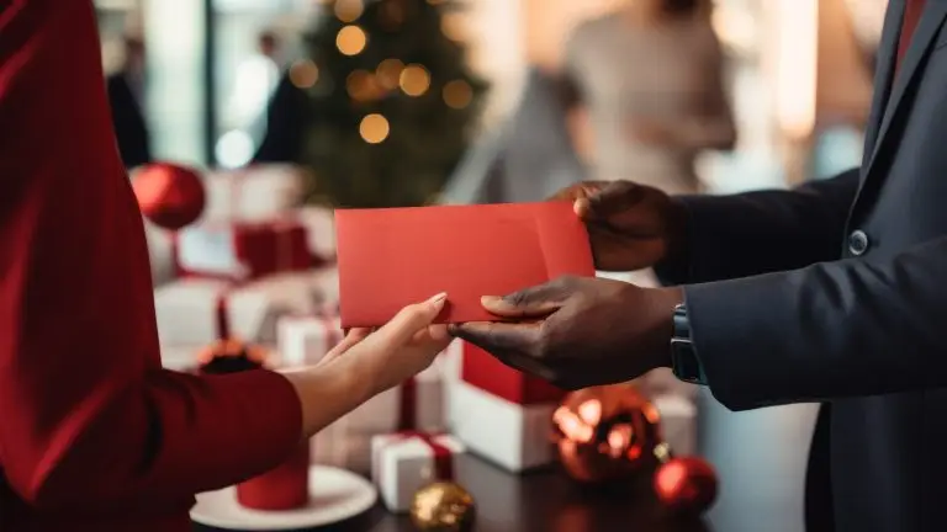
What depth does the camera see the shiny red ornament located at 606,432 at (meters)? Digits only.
1.69

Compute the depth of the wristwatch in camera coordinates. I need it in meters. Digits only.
1.40

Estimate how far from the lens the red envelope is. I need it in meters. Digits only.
1.41

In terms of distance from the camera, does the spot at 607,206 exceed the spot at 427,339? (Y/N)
Y

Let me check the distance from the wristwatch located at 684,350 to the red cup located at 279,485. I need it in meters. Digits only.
0.43

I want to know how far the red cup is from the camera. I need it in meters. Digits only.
1.58

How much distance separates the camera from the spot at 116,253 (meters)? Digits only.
1.15

